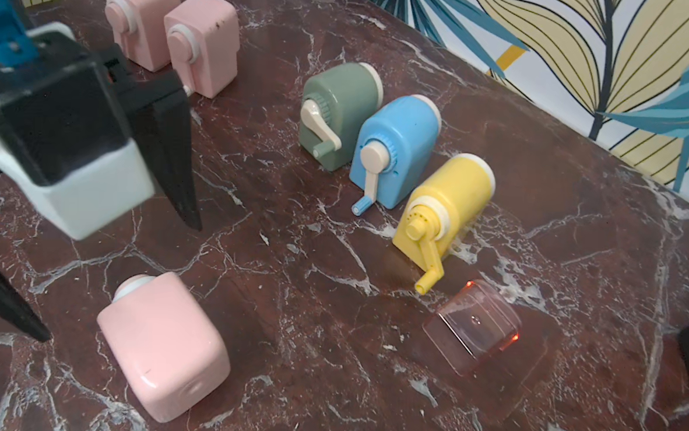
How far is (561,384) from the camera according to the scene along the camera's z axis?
1.071 feet

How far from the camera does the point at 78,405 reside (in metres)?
0.249

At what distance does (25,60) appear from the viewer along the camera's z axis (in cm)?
10.3

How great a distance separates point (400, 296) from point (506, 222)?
153mm

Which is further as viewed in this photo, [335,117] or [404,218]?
[335,117]

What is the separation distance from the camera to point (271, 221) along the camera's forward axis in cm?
37.4

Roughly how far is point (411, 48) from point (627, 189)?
12.72 inches

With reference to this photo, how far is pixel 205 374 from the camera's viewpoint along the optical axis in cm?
21.9

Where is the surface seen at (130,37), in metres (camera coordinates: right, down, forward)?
(-0.244, -0.186, 0.447)

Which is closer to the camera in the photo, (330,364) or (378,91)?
(330,364)

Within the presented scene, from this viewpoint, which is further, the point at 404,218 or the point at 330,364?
the point at 404,218

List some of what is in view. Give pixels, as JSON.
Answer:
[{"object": "clear pink tray", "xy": [475, 324]}]

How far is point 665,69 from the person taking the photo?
49.4cm

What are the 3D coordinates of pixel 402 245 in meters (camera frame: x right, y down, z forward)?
(0.052, 0.028, 0.369)

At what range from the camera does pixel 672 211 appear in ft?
1.575

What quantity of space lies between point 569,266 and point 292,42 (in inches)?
16.90

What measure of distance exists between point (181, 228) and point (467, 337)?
0.264 m

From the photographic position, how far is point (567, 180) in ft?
1.582
